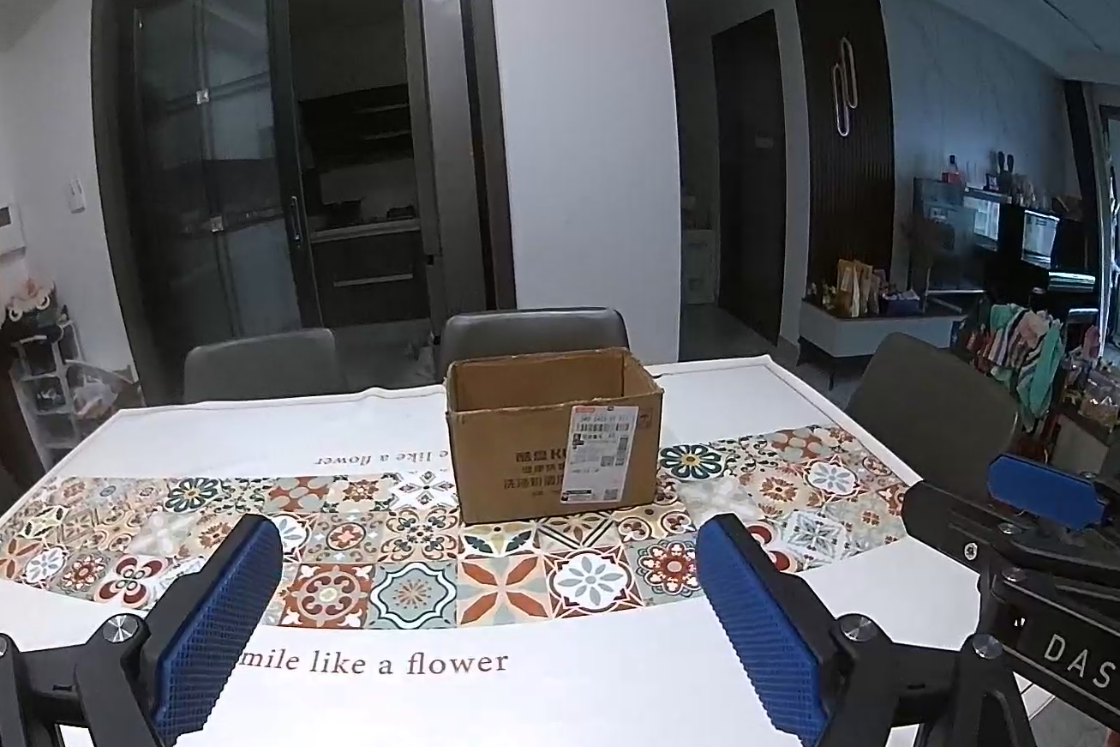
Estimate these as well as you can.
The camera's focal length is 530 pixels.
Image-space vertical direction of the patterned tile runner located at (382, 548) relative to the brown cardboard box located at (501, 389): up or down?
down
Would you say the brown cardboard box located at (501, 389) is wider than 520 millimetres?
no
